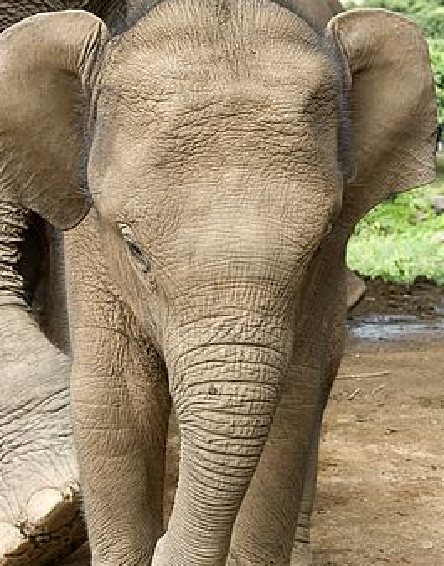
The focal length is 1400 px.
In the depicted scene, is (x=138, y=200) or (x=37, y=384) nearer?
(x=138, y=200)

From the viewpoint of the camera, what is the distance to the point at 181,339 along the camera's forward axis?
244 centimetres

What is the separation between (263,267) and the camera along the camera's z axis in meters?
2.37

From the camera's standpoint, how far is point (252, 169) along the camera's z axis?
239cm

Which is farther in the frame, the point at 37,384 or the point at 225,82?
the point at 37,384

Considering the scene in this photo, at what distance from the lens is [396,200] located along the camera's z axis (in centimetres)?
1816

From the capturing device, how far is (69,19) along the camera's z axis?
2717 mm

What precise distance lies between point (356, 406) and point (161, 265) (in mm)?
3457

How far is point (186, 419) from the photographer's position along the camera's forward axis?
2434mm

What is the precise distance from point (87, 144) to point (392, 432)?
113 inches

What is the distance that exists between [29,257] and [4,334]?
0.44 meters

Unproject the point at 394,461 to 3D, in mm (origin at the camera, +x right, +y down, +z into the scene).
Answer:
(600, 621, 4883)

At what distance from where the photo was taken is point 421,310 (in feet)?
28.3

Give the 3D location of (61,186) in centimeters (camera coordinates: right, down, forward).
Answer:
(-32, -19, 280)

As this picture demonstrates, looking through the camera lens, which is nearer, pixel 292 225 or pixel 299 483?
pixel 292 225

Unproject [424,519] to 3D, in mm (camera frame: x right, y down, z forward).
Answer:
(605, 707, 4180)

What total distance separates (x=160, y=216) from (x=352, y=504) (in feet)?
6.96

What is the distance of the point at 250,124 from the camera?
7.90ft

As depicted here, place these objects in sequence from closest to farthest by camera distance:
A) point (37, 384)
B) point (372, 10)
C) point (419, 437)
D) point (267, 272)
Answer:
1. point (267, 272)
2. point (372, 10)
3. point (37, 384)
4. point (419, 437)

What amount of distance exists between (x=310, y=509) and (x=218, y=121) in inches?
59.2

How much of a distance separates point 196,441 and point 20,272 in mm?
1778

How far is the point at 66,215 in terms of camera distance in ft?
9.30

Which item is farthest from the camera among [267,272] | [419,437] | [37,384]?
[419,437]
